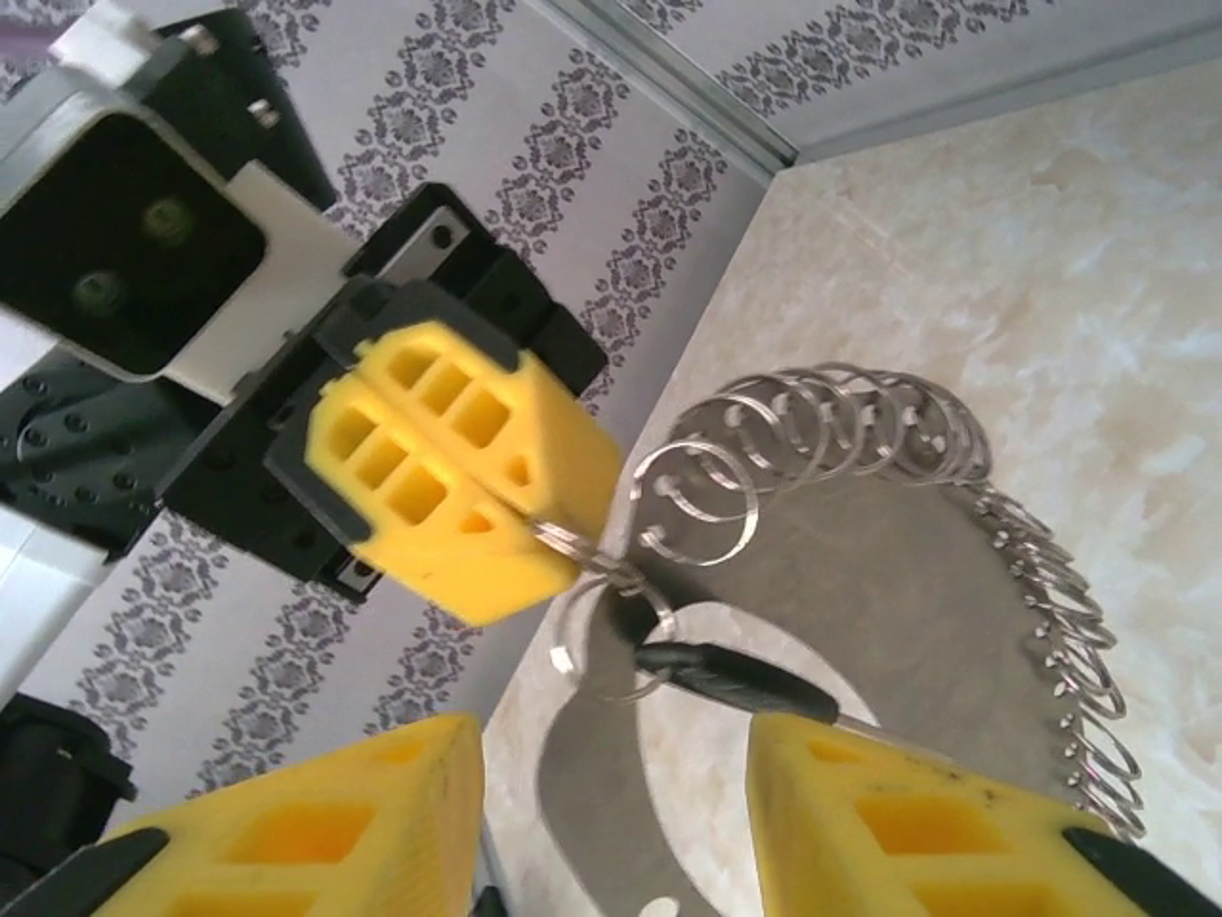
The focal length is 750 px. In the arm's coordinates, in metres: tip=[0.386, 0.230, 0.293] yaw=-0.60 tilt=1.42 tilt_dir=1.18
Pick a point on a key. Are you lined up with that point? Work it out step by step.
Key: pixel (737, 681)
Going straight down, the gripper lands: right of the image
Error right in the image ~ -0.004 m
Error up in the image ~ 0.023 m
Image right, in the arm's axes = (cos(yaw), sin(yaw)) = (cos(-0.60), sin(-0.60)) = (0.825, -0.565)
Image up, in the arm's axes = (-sin(yaw), cos(yaw)) = (0.565, 0.825)
Move = error right * image right + error up * image up = -0.004 * (0.825, -0.565) + 0.023 * (0.565, 0.825) = (0.010, 0.021) m
New position = tip + move = (0.386, 0.230) + (0.010, 0.021) = (0.396, 0.251) m
Length of the move = sqrt(0.010**2 + 0.021**2) = 0.023 m
Lined up (within 0.02 m)? 0.023 >= 0.02, so no
